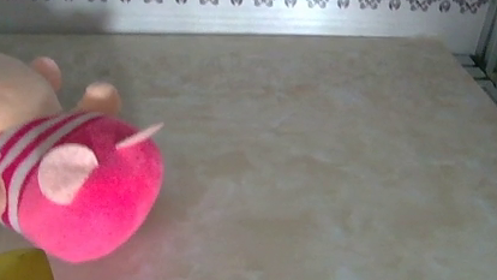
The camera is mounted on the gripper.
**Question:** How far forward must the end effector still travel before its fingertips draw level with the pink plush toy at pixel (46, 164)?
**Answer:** Approximately 121mm.

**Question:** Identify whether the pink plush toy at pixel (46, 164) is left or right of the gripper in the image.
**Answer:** For the pink plush toy at pixel (46, 164), it's left.

